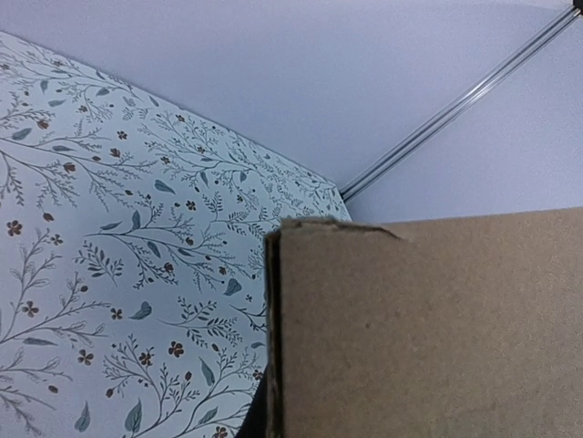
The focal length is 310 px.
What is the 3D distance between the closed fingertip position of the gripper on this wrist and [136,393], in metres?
0.210

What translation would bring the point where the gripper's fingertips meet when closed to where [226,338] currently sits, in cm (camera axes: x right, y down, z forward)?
(-7.1, 8.7, 23.5)

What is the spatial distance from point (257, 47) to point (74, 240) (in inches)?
16.62

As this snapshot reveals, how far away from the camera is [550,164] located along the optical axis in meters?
0.531

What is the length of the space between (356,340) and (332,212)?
2.281 feet

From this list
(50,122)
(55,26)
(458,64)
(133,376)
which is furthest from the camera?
(458,64)

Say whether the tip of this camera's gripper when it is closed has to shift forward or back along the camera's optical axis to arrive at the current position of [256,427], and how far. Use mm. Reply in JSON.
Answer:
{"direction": "back", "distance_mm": 35}

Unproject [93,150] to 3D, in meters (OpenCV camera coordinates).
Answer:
(-0.245, -0.081, 0.331)

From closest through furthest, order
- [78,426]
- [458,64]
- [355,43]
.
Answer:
[78,426] → [355,43] → [458,64]

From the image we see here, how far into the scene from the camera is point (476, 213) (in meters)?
0.643

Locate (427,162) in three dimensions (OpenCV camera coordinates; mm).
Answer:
(372, -138, 769)

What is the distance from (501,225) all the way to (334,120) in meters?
0.661

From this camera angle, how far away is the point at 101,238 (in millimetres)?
282

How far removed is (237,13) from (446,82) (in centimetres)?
53.1

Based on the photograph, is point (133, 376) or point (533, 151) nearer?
point (133, 376)

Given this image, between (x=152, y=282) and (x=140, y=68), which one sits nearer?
(x=152, y=282)

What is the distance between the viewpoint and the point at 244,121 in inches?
24.28

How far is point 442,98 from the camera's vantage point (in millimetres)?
701

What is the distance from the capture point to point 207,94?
537mm

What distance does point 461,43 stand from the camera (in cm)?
56.5

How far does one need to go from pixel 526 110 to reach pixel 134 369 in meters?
0.910

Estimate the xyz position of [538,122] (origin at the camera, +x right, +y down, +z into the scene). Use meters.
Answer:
(0.609, -0.223, 0.564)

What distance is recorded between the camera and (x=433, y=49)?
22.44 inches

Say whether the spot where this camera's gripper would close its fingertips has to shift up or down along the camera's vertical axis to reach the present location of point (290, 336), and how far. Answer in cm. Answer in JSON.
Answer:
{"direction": "up", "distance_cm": 3.1}

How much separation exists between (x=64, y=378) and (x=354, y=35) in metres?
0.648

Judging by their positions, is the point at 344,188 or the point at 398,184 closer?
the point at 398,184

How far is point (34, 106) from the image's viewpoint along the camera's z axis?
28.4cm
